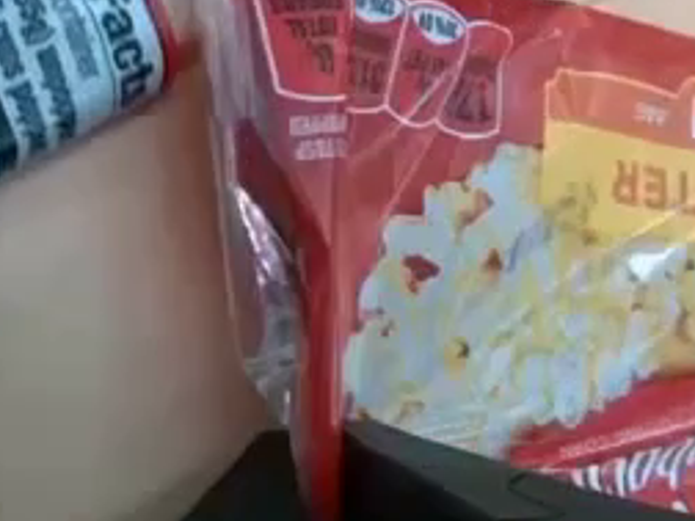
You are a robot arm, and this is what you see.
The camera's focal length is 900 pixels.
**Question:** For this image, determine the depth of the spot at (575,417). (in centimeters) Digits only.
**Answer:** 13.0

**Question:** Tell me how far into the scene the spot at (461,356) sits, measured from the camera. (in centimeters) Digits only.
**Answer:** 11.8

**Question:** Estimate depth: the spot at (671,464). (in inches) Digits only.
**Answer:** 5.6

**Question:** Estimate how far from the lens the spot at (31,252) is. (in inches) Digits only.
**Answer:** 3.3

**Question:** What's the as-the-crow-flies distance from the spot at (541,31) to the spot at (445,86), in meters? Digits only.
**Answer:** 0.019

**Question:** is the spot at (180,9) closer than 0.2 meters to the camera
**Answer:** Yes

